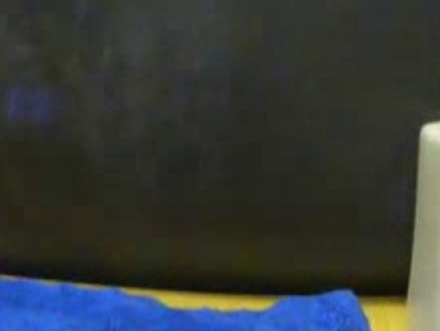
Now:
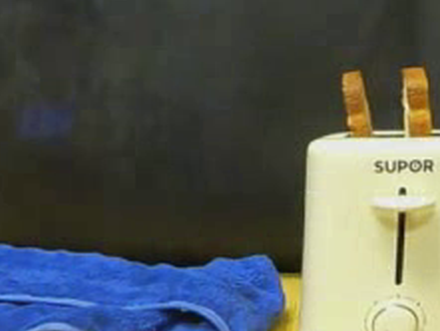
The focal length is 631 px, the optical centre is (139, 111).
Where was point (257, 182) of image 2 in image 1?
[323, 184]
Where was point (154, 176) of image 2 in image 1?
[183, 179]
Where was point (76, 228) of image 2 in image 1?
[79, 245]
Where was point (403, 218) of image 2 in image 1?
out of view
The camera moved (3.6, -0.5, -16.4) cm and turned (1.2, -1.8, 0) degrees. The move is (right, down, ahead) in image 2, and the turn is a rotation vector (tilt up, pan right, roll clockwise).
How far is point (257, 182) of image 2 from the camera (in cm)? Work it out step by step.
In image 1: (323, 184)
Lens distortion: too large to triangulate
Depth ≈ 63.2 cm
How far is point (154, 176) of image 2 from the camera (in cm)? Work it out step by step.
In image 1: (183, 179)
Lens distortion: too large to triangulate
Depth ≈ 66.5 cm
